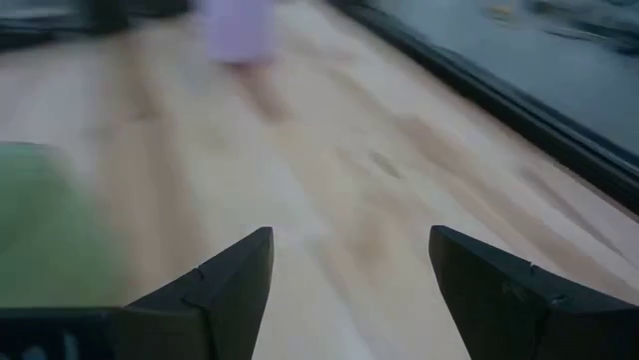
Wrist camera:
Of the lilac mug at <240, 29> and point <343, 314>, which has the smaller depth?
point <343, 314>
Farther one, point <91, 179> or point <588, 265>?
point <91, 179>
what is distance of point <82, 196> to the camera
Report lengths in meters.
0.299 m
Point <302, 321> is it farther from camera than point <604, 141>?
nope
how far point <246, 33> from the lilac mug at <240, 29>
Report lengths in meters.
0.009 m
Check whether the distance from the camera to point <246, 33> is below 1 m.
yep
